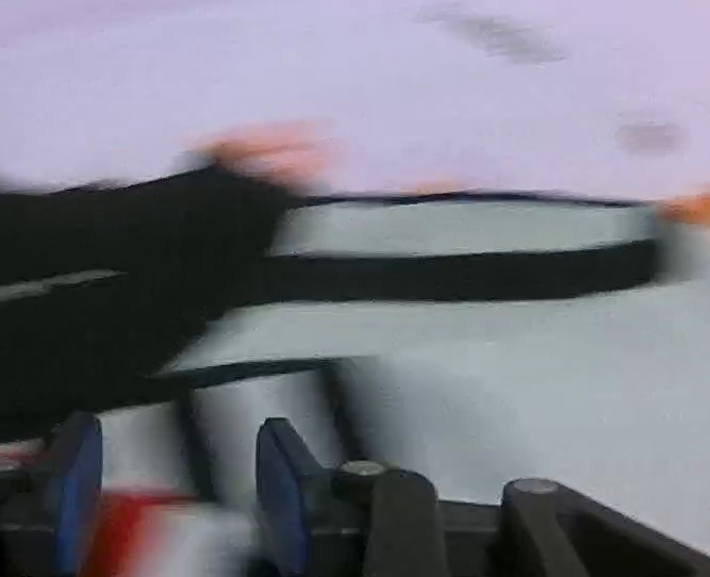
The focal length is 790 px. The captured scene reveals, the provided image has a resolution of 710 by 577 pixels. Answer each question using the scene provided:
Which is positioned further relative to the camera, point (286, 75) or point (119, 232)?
point (286, 75)

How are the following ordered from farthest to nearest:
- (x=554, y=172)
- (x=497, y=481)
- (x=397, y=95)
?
(x=397, y=95) → (x=554, y=172) → (x=497, y=481)

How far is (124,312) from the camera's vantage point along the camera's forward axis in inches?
9.26

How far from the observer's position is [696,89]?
30.2cm

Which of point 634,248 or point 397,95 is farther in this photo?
point 397,95

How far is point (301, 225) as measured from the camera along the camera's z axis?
25.6 cm

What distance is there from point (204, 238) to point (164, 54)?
5.08 inches

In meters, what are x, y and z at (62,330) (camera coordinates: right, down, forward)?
(-0.089, 0.013, 0.231)

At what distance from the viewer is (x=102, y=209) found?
0.266m

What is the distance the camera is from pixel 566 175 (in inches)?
10.67

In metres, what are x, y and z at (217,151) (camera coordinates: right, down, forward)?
(-0.050, -0.050, 0.285)

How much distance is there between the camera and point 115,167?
0.285 m

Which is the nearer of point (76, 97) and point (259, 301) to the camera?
point (259, 301)

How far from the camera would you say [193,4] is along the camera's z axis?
1.217 feet

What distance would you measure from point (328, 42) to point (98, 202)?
132 mm

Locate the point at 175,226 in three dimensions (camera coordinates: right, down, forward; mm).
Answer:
(-59, -21, 257)

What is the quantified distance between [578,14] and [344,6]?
11.1cm

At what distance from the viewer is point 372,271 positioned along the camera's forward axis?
24.2cm

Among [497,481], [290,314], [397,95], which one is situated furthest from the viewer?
[397,95]

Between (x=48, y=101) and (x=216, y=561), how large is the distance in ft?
0.756

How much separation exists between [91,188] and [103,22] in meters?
0.139

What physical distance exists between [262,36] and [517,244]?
168 millimetres

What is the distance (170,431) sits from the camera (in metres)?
0.200
